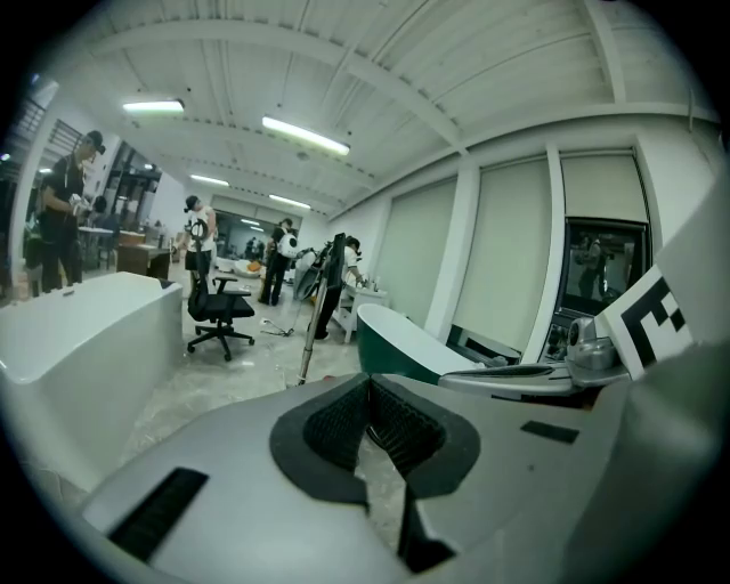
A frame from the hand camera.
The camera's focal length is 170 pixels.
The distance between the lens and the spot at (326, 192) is 14.0 feet.
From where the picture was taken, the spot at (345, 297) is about 8.7 feet away.
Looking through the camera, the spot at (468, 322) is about 5.2 feet away.
